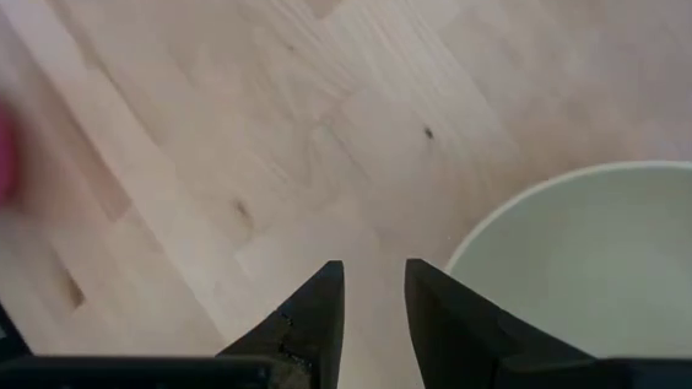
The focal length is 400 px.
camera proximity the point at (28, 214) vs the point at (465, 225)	the point at (465, 225)
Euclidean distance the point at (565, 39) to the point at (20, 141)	39 cm
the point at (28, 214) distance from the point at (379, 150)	30 cm
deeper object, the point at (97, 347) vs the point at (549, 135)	the point at (97, 347)
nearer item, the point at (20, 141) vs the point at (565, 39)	the point at (565, 39)
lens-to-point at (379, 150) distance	23 cm
